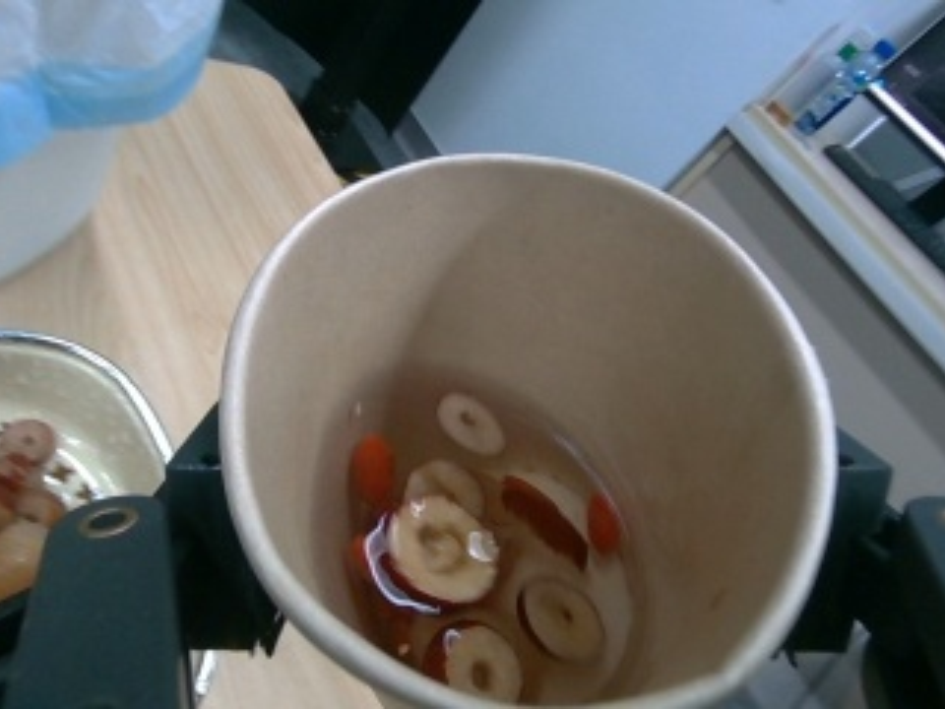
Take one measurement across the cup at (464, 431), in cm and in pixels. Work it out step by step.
Physical span: about 6.6 cm
Endpoints: (222, 431), (834, 431)
Span in the image = 834 - 222 = 612 px
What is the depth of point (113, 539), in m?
0.064
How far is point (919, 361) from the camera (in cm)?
112.2
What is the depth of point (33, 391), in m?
0.215
